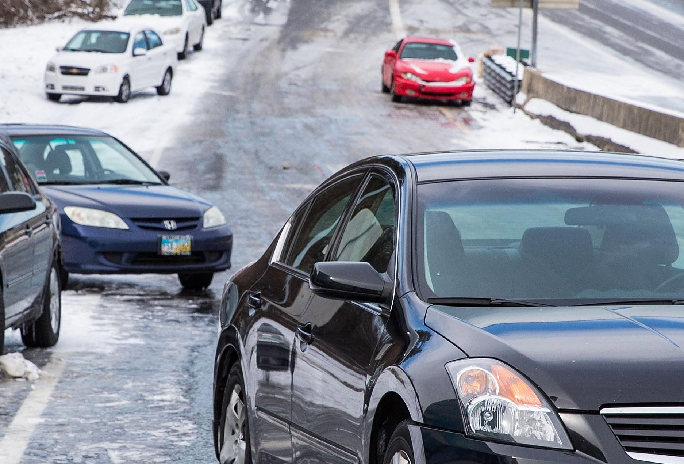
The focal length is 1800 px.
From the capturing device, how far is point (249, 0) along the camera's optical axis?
207 ft

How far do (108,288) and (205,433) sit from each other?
7796 millimetres

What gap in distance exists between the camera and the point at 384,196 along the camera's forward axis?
271 inches

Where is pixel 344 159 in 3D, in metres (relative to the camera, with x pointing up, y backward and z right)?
(1.28, -31.86, 0.05)

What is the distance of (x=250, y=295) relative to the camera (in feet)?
25.7

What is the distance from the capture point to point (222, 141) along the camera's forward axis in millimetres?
33717

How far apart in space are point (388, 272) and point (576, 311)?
743 millimetres

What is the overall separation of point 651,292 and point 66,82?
3368cm

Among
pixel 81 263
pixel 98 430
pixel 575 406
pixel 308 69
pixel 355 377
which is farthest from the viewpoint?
pixel 308 69

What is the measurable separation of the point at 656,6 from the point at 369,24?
1189 centimetres

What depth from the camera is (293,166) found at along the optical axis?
1186 inches

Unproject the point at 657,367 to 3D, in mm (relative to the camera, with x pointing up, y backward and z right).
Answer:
(-407, -5409, 950)

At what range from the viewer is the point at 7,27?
173 feet

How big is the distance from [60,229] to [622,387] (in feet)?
38.9

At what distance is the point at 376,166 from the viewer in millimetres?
7142

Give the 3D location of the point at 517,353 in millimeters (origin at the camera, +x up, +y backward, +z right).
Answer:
(-374, -5552, 542)

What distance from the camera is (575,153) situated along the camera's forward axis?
7327 mm

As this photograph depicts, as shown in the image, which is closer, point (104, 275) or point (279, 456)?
point (279, 456)

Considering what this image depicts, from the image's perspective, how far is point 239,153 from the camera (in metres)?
31.8

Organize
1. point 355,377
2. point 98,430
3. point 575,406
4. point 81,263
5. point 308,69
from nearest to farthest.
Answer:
point 575,406 < point 355,377 < point 98,430 < point 81,263 < point 308,69

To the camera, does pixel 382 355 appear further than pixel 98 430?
No

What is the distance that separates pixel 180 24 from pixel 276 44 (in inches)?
209

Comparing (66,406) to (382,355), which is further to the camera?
(66,406)
